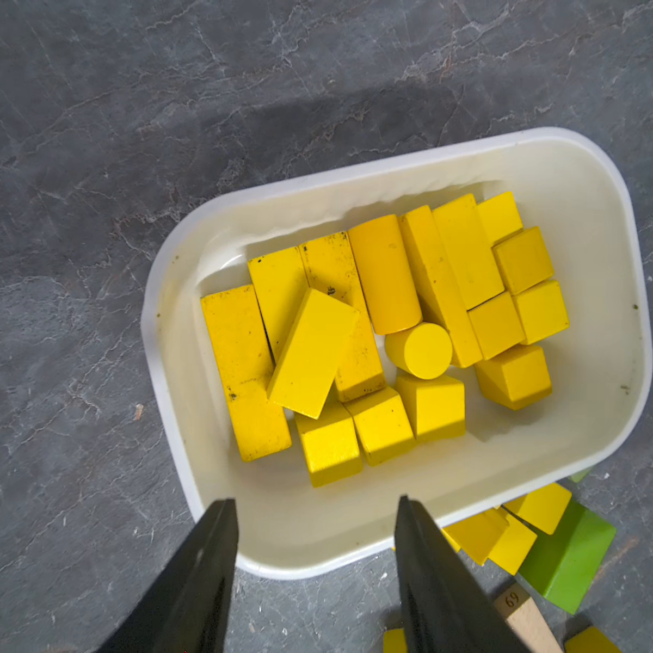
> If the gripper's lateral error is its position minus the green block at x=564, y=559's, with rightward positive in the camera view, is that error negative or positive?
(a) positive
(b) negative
b
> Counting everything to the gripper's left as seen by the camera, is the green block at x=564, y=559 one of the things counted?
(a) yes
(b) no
b
